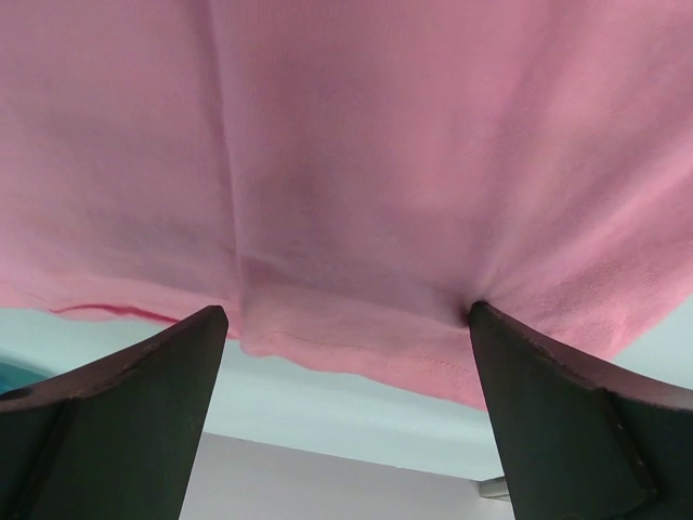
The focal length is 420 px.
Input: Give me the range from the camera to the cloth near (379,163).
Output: 100 millimeters.
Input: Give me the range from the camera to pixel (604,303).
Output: 128 millimeters.
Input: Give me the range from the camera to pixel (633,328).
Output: 134 millimeters.
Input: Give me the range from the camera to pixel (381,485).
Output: 482 millimeters.
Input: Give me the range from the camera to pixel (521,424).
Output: 106 millimeters.
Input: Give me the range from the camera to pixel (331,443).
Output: 364 millimeters.
